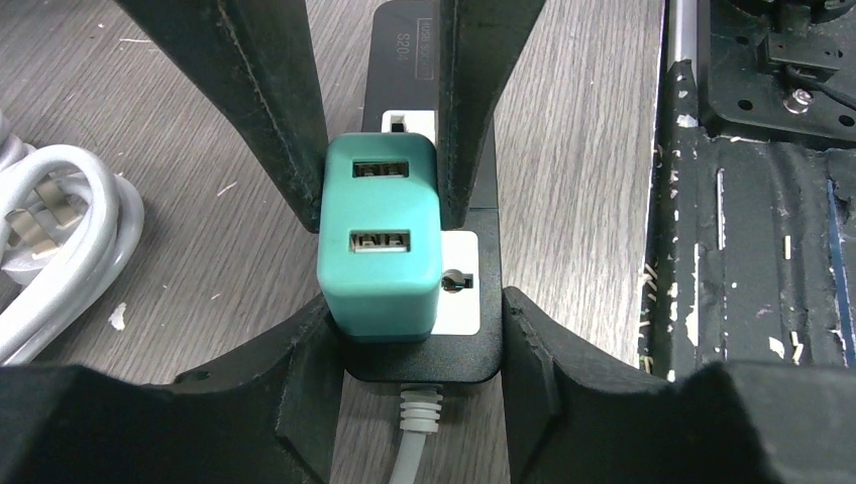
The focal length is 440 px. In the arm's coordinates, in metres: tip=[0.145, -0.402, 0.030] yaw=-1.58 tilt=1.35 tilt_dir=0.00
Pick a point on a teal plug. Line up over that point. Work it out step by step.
Teal plug: at (379, 234)
Spot straight below the gripper: (420, 297)
Gap right in the picture ≈ -0.005 m
Gap up in the picture ≈ -0.009 m, after correcting for the viewing angle (in raw pixels, the point is above the landing spot)
Picture right, in the arm's axes = (cos(yaw), sin(yaw)) = (cos(-1.58), sin(-1.58)) = (-0.009, -1.000)
Picture up, in the arm's axes = (-sin(yaw), cos(yaw)) = (1.000, -0.009)
Move = gap right × picture right + gap up × picture up = -0.005 × (-0.009, -1.000) + (-0.009) × (1.000, -0.009) = (-0.009, 0.005) m
New position = tip + move = (0.145, -0.402) + (-0.009, 0.005) = (0.136, -0.397) m
Length of the move = √((-0.009)² + 0.005²) = 0.010 m
Lined up before moving (within 0.02 m)? 0.010 < 0.02, so yes
